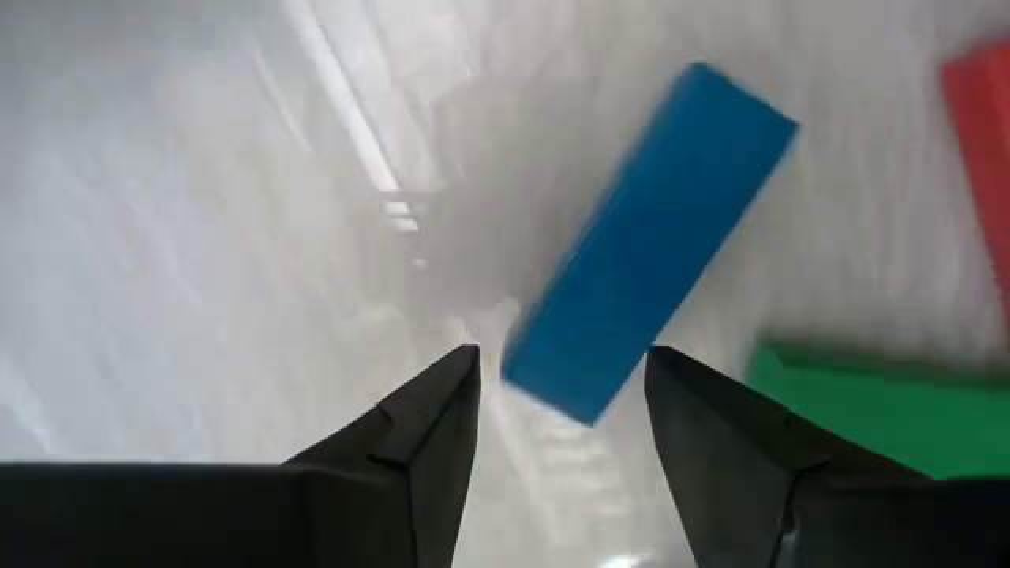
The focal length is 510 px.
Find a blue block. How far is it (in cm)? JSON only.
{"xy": [647, 242], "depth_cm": 12.3}
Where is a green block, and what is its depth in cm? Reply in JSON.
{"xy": [884, 414], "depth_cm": 13.6}
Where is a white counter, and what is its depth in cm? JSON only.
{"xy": [191, 237], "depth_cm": 14.3}
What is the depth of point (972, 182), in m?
0.133
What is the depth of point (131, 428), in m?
0.161
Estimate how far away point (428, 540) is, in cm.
6.8
